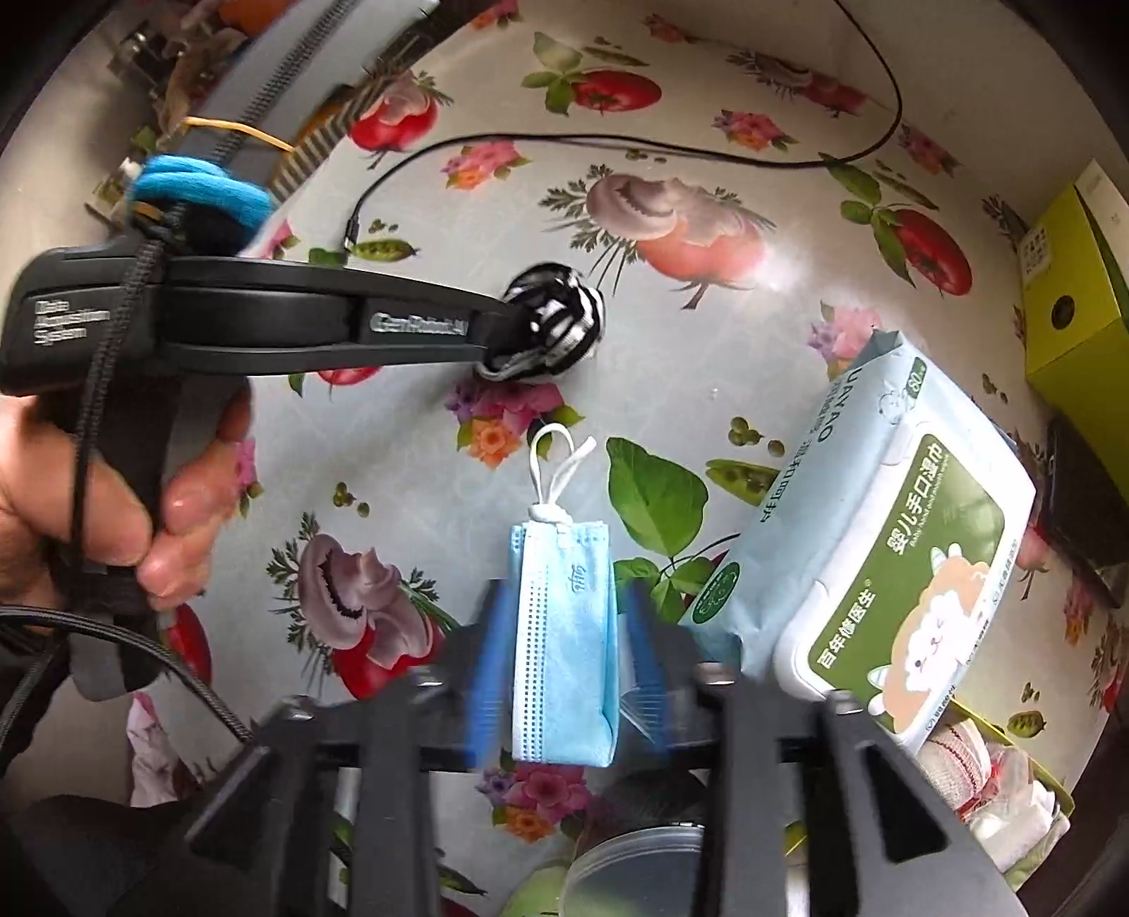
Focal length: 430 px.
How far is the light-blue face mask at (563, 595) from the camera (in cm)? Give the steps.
Physical span ≈ 2.8 cm
Endpoints: (518, 596), (615, 594)
Span in the image = √((615 − 518)² + (596 − 594)²) = 97 px
Depth = focal length × physical span / span in the image = 430 × 2.8 / 97 = 12.4 cm
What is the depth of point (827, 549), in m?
0.101
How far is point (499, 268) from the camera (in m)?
0.205
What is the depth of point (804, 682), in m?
0.091
